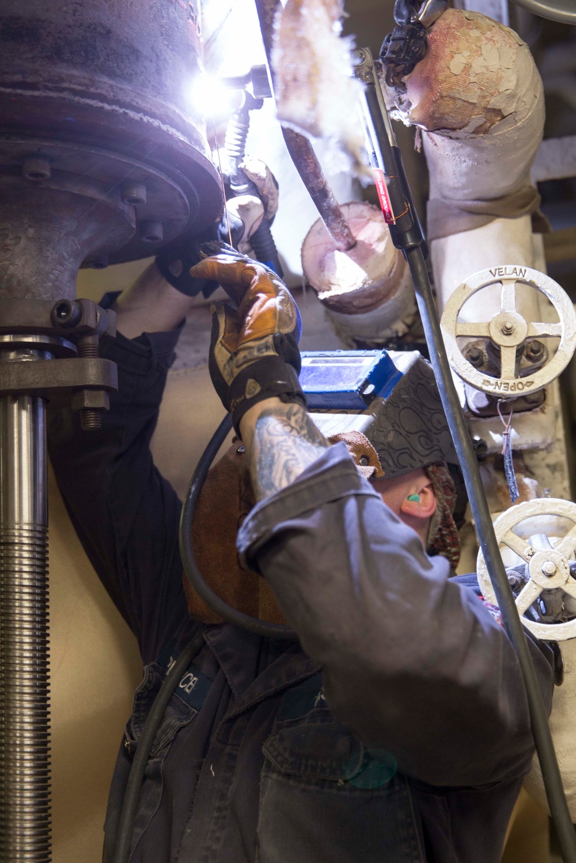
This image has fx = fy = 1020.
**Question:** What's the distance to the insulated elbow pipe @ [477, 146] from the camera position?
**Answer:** 130.5 cm

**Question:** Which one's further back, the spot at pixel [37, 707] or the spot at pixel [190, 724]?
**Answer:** the spot at pixel [190, 724]

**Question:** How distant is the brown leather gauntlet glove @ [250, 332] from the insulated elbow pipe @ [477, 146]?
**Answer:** 42.4 cm

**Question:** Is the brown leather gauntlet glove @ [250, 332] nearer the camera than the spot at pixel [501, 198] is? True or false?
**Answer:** true

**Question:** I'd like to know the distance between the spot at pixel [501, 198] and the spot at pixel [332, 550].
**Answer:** 67.7 cm

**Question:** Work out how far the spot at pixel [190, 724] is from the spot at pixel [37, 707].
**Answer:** 23.6 cm

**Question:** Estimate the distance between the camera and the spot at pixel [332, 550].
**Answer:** 97.6 cm

